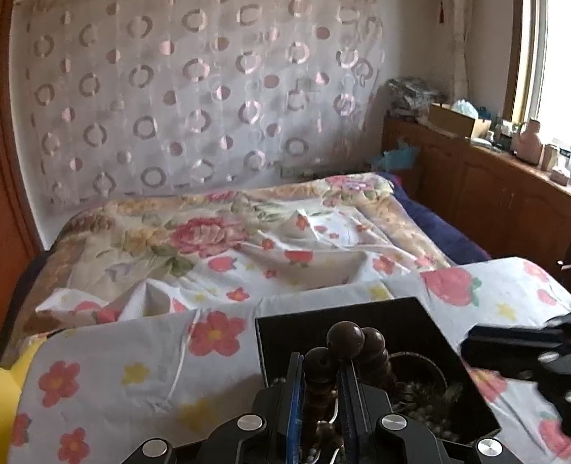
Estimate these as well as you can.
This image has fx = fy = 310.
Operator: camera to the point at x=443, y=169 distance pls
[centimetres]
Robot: 160.9
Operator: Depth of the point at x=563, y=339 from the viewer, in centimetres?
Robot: 9.6
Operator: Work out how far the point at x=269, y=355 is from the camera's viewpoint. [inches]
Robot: 8.3
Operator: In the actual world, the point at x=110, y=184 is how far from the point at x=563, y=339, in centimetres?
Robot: 208.4
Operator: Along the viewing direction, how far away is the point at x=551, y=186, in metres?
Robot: 0.961
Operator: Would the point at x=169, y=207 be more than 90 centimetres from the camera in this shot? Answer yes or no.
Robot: Yes
